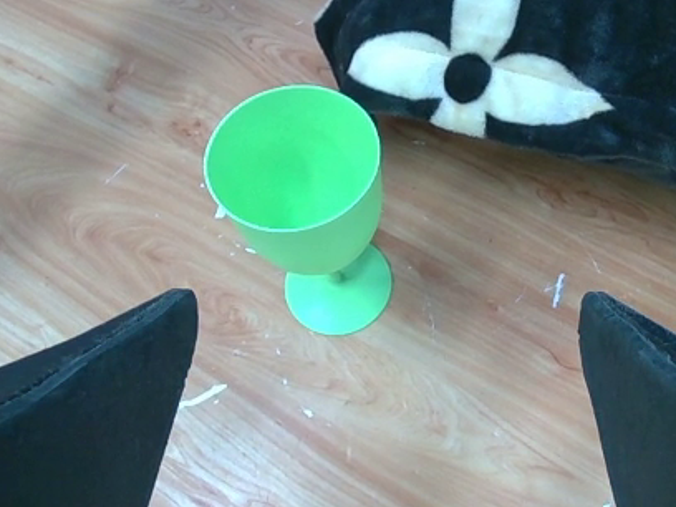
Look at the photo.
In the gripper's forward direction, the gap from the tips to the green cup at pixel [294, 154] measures 175 millimetres.
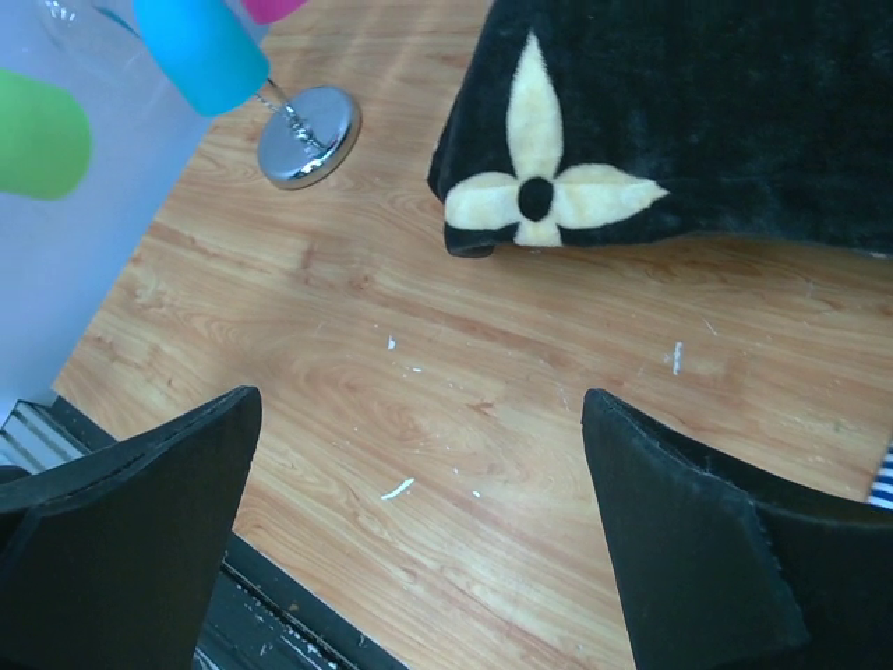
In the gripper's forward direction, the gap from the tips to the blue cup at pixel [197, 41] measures 370 millimetres.
